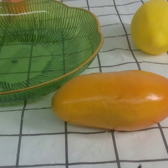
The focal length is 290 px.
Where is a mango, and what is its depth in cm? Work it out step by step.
Pixel: (114, 99)
Endpoints: (113, 72), (117, 130)
Size in pixels = sqrt((117 - 113)**2 + (130 - 72)**2) = 58 px
Real size ~ 5.6 cm
Depth = focal length * real size / size in pixels = 290 * 5.6 / 58 = 28.0 cm
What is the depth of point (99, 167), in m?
0.266
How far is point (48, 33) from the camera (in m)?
0.456
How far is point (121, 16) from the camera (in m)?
0.489
